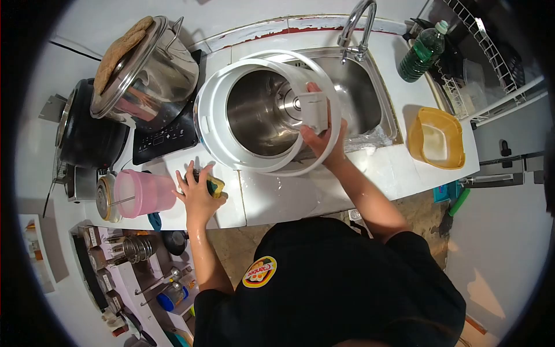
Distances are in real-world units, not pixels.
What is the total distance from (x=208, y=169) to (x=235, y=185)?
8.1 cm

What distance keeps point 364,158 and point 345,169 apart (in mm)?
156

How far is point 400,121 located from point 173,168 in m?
0.686

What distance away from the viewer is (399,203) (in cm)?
120.3

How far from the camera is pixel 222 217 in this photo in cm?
43.7

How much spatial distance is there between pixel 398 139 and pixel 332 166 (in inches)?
10.43

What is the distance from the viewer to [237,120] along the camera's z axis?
399 mm

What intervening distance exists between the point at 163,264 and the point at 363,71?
177.6cm

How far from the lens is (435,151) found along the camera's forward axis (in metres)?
0.387

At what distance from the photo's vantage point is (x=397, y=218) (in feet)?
0.916

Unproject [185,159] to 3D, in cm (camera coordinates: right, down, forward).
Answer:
(-29.5, -3.2, 46.5)

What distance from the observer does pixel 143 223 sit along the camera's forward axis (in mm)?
729

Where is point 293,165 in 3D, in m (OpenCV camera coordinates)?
(0.020, -0.011, 0.443)

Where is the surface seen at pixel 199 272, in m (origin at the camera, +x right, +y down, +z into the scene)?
(-0.188, 0.226, 0.311)

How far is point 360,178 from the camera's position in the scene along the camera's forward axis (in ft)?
0.982

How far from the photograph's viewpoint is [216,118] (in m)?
0.348

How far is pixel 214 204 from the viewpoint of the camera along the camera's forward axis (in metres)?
0.375

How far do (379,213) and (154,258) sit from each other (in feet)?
4.341
